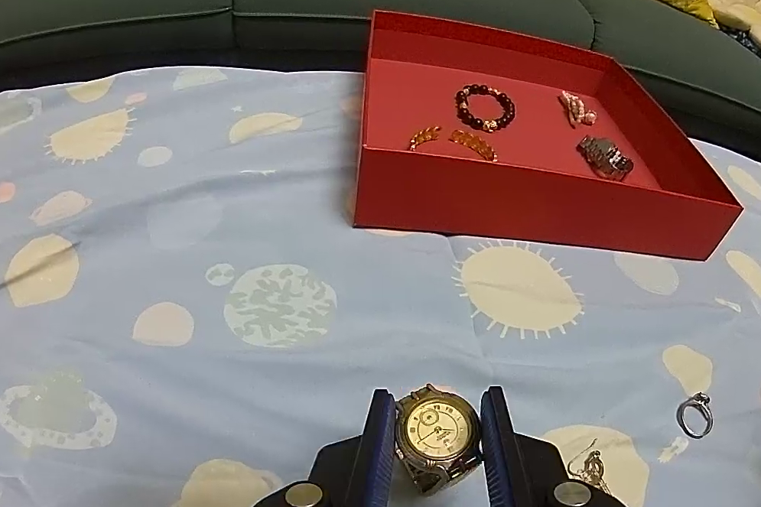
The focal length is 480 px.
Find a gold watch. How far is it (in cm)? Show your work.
Location: (437, 424)
Edges: (411, 392), (462, 477)
Size in pixels = √((462 - 411)² + (477 - 392)²) = 99 px
Real size ≈ 2.6 cm
Depth = focal length × real size / size in pixels = 480 × 2.6 / 99 = 12.6 cm
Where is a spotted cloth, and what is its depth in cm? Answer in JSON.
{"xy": [122, 307], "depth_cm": 18.3}
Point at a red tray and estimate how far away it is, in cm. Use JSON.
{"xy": [670, 207], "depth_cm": 25.1}
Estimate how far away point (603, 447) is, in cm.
18.7
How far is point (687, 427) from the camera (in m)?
0.200
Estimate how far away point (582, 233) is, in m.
0.263
